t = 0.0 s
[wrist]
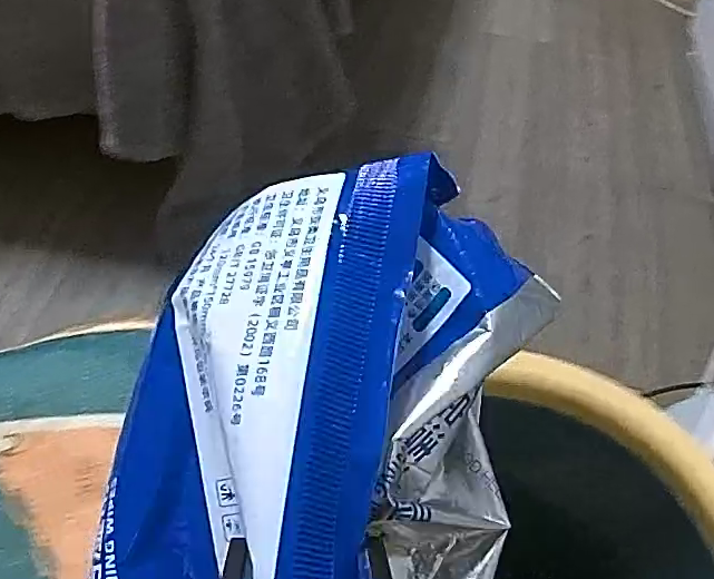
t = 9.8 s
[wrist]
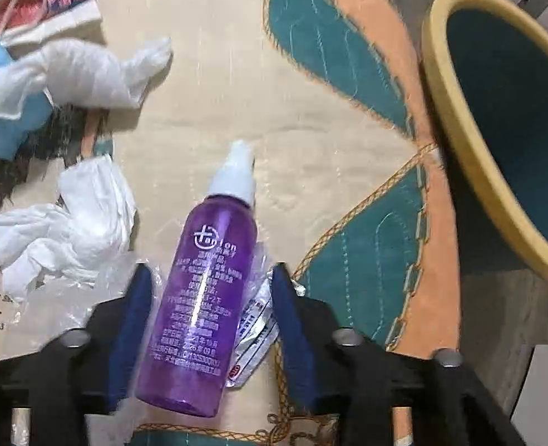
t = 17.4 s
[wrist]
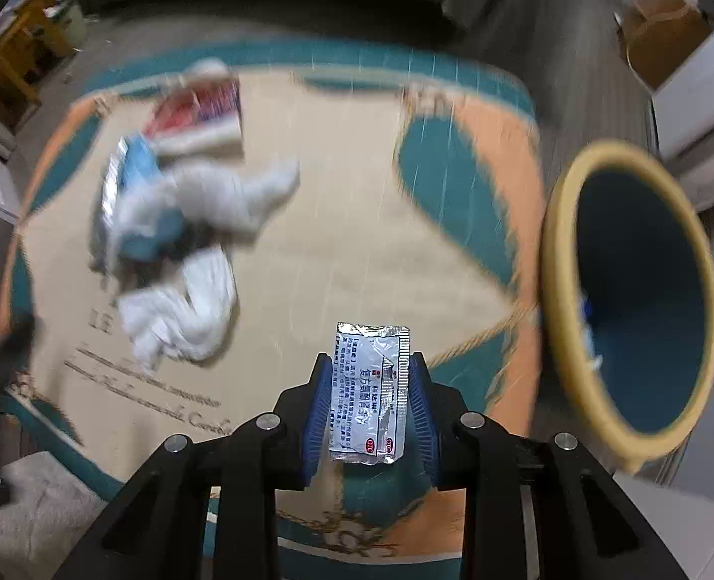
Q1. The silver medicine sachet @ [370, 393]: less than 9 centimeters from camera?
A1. No.

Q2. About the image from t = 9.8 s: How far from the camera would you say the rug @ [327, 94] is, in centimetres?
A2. Seen from the camera, the rug @ [327, 94] lies at a depth of 18.5 centimeters.

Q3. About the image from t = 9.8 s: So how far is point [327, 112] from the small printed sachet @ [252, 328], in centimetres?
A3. Point [327, 112] and the small printed sachet @ [252, 328] sit about 12.0 centimeters from each other.

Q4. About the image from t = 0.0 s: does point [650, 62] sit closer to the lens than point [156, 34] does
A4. No.

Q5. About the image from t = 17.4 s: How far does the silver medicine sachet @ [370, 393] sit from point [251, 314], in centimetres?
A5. The straight-line distance between point [251, 314] and the silver medicine sachet @ [370, 393] is 9.0 centimeters.

